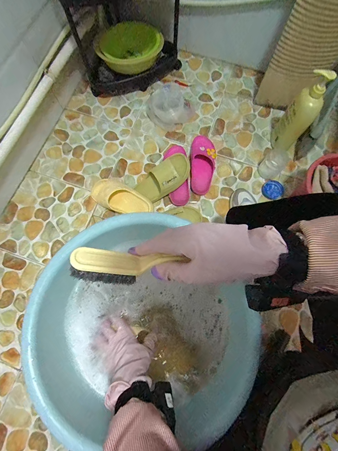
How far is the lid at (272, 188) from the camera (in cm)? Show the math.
Endpoints: (261, 190), (284, 190)
Physical size ≈ 8.4 cm
Apparent size = 284 - 261 = 23 px
Focal length ≈ 230 px
Distance = focal length · physical size / apparent size = 230 · 8.4 / 23 = 84.0 cm
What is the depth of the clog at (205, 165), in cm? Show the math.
Endpoints: (203, 135), (203, 195)
Physical size ≈ 21.8 cm
Apparent size = 195 - 135 = 60 px
Distance = focal length · physical size / apparent size = 230 · 21.8 / 60 = 83.6 cm
